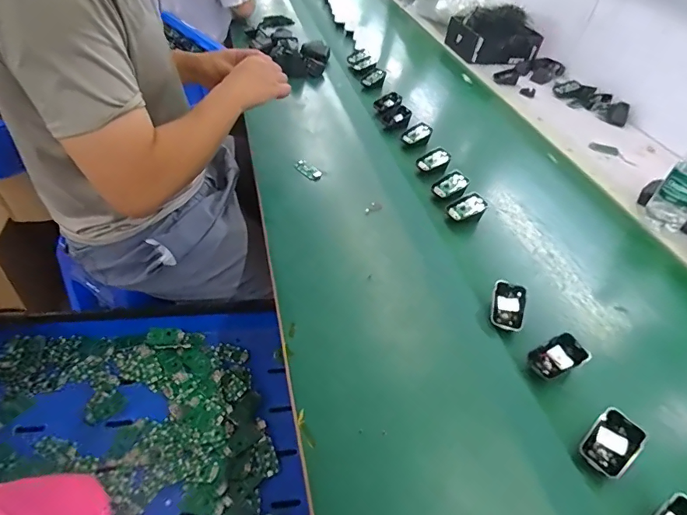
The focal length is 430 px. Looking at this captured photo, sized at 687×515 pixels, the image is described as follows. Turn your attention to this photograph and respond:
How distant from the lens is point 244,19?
4.655 feet

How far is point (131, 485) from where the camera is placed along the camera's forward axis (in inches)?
26.33

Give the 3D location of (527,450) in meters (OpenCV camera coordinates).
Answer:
(0.215, 0.225, 0.538)

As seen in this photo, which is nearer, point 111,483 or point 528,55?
point 111,483

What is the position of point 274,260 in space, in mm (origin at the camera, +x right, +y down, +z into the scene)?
(-113, 4, 699)

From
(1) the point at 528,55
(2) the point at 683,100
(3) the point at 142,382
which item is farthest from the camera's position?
(1) the point at 528,55

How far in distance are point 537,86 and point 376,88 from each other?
1.577 feet

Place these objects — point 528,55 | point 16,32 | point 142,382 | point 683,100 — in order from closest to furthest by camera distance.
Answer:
1. point 16,32
2. point 142,382
3. point 683,100
4. point 528,55

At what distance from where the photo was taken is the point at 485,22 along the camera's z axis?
1345 millimetres

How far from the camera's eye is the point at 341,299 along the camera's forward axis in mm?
654

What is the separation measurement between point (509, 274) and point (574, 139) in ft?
1.799

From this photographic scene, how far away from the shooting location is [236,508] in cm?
65.7

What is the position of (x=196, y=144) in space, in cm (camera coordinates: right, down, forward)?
(-21.4, -16.4, 60.9)

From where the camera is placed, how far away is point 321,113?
110.9 centimetres

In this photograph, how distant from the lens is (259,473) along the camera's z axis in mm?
695

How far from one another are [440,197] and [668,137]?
0.669 meters

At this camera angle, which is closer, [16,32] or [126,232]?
[16,32]

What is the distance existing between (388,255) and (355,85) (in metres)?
0.678

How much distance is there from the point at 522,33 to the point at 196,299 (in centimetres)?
128.6

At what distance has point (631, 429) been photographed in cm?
52.2

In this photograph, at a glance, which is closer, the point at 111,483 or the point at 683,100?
the point at 111,483

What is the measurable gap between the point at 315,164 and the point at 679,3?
3.211 ft

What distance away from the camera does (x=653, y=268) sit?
0.887 metres
